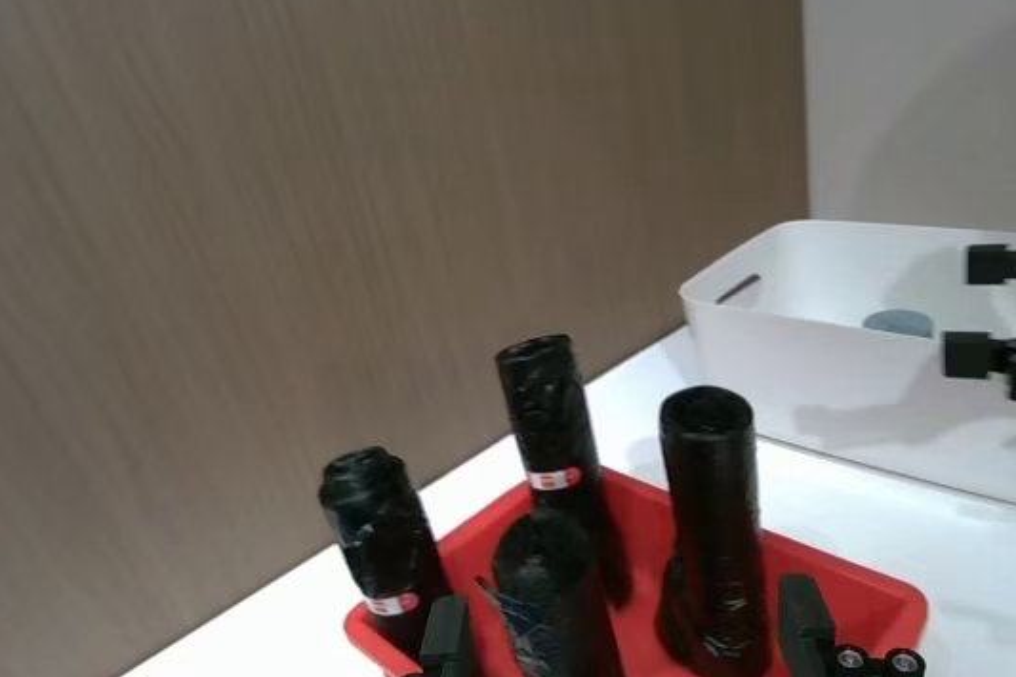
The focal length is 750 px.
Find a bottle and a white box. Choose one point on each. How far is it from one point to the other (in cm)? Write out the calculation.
Bottle: at (538, 369), depth ≈ 40.7 cm
White box: at (839, 388), depth ≈ 51.0 cm
Offset across the image ≈ 19.7 cm
Depth offset = 51.0 − 40.7 = 10.3 cm
Total distance = √(offset across the image² + depth offset²) = √(19.7² + 10.3²) = 22.2 cm
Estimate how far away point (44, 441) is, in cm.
42.3
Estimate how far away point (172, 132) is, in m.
0.43
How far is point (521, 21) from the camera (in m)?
0.58
